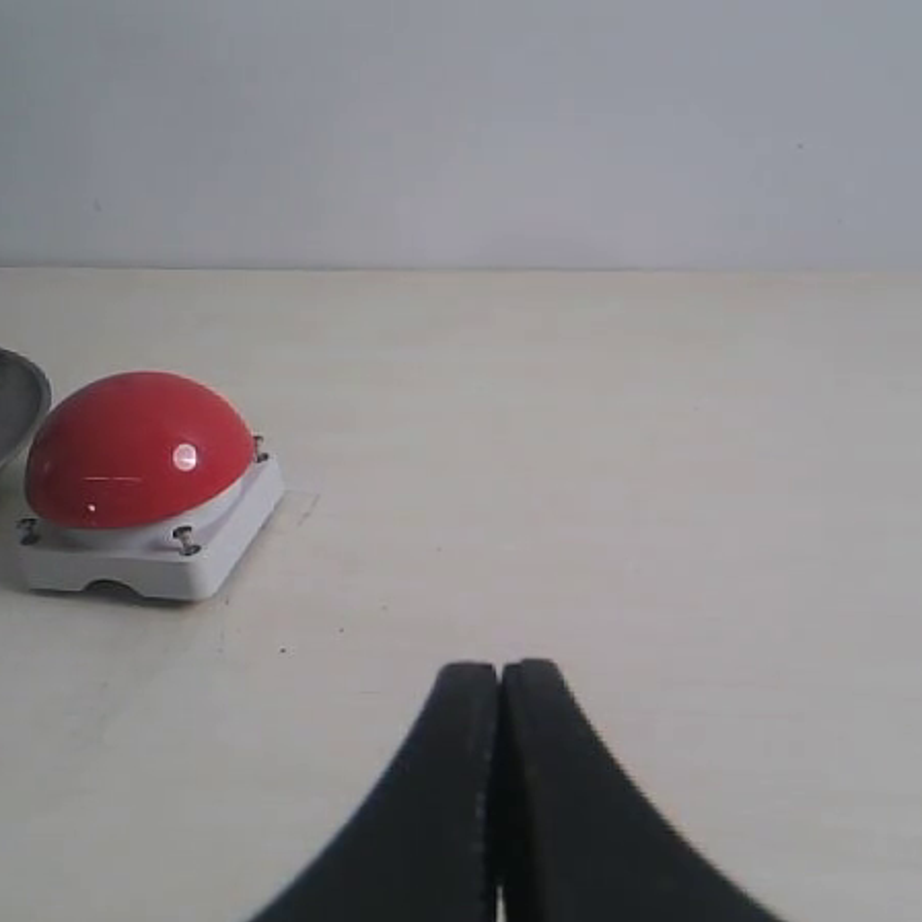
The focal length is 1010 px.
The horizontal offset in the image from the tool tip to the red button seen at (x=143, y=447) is 5 inches to the left.
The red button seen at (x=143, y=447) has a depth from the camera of 16 inches.
